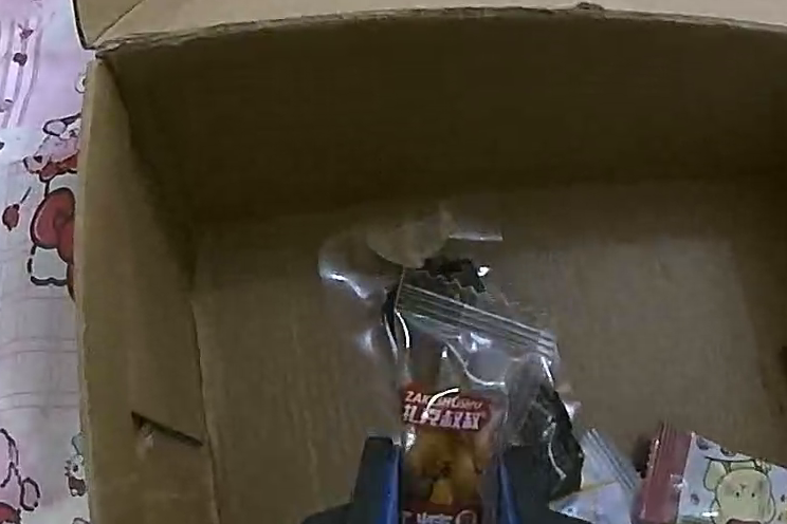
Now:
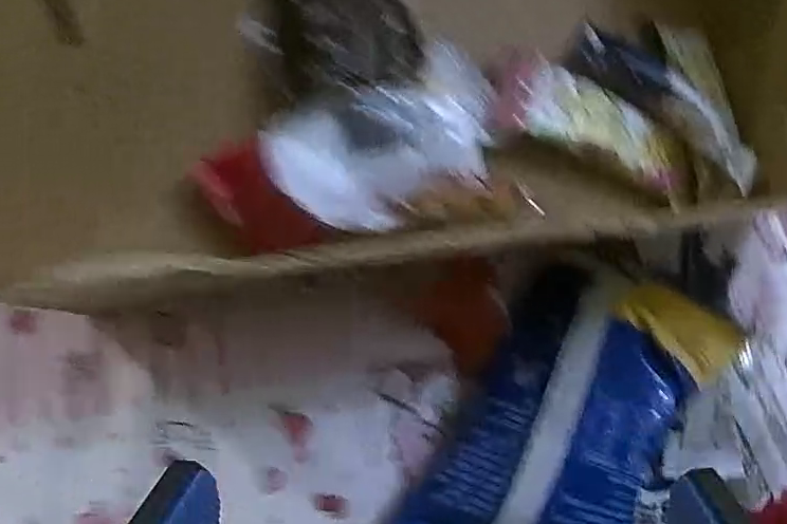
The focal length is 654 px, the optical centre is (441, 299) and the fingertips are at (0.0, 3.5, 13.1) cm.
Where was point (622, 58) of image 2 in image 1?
[768, 402]
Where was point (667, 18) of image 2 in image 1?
out of view
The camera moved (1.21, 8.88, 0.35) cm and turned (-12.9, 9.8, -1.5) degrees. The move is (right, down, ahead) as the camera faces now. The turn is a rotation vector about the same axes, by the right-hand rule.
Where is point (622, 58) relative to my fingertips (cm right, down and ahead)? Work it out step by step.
Same point in image 1: (768, 402)
Lens distortion: too large to triangulate
Estimated depth ≈ 24.2 cm
Right of the camera ≈ 7.2 cm
Down from the camera ≈ -9.7 cm
From the fingertips = (right, down, depth) − fingertips = (7.2, -9.7, 24.2) − (0.0, 3.5, 13.1) = (7.2, -13.2, 11.1) cm
Between the fingers? no
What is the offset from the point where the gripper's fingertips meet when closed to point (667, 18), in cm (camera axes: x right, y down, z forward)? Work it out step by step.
Same point in image 1: out of view, so can't triangulate
Estimated depth ≈ 26.7 cm
Right of the camera ≈ 10.4 cm
Down from the camera ≈ -12.9 cm
From the fingertips = (right, down, depth) − fingertips = (10.4, -12.9, 26.7) − (0.0, 3.5, 13.1) = (10.4, -16.4, 13.6) cm
Between the fingers? no
